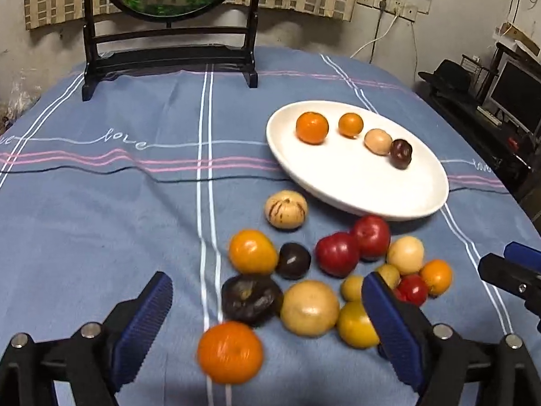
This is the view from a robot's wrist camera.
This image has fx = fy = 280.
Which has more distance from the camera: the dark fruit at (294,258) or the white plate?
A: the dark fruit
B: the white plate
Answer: B: the white plate
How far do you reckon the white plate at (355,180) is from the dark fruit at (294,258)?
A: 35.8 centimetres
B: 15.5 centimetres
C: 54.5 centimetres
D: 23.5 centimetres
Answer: B: 15.5 centimetres
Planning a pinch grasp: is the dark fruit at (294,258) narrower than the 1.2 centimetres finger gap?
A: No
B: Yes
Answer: A: No
